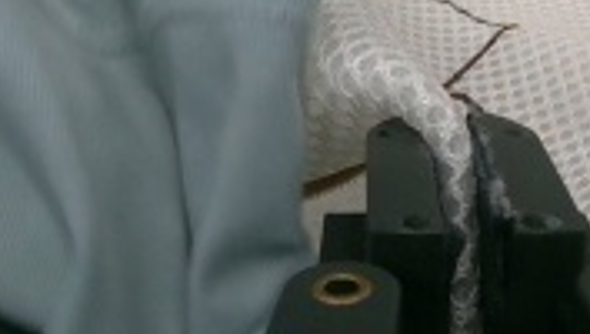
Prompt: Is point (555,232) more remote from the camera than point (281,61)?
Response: No.

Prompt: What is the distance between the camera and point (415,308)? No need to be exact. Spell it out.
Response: Eight centimetres.

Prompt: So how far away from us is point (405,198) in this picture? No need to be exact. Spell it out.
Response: Eight centimetres.

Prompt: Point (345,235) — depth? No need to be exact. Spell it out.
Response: Nine centimetres.

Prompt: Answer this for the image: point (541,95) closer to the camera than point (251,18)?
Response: No.

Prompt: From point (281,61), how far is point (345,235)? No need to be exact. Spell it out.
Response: Four centimetres.

